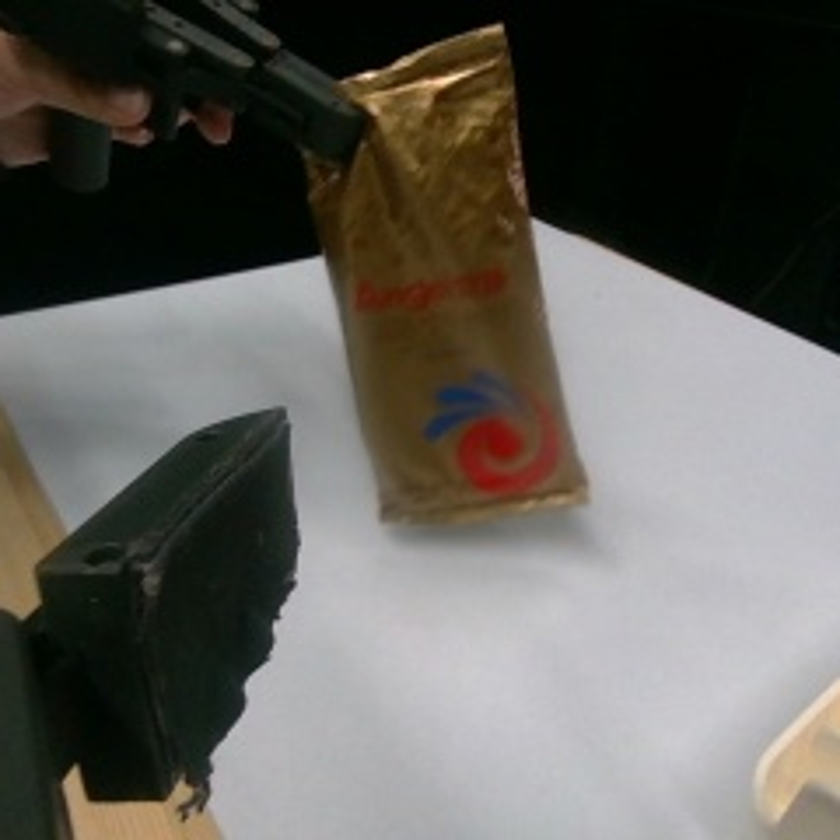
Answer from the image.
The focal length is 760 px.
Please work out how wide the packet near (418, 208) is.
3.2 inches.
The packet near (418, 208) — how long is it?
7.3 inches.
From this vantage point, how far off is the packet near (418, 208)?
11.4 inches.
